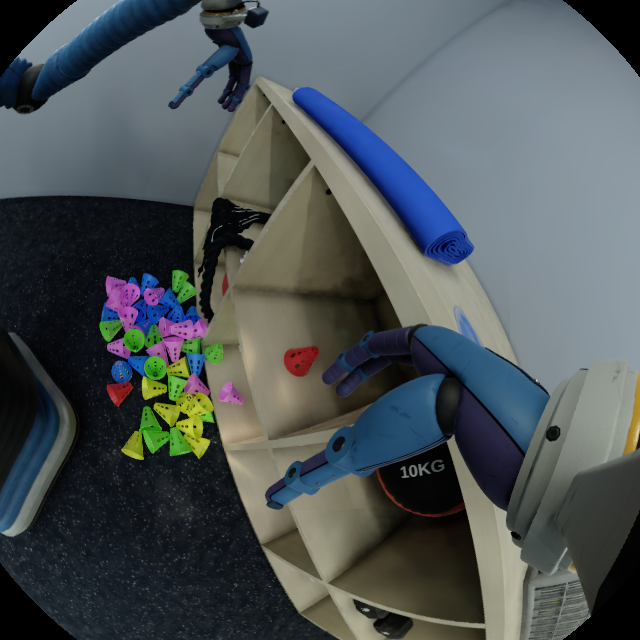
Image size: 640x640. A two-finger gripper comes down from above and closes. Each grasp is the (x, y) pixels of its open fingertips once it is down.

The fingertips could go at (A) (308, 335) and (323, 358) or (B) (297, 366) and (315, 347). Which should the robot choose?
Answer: B

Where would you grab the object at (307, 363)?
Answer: [[297, 343], [313, 368]]

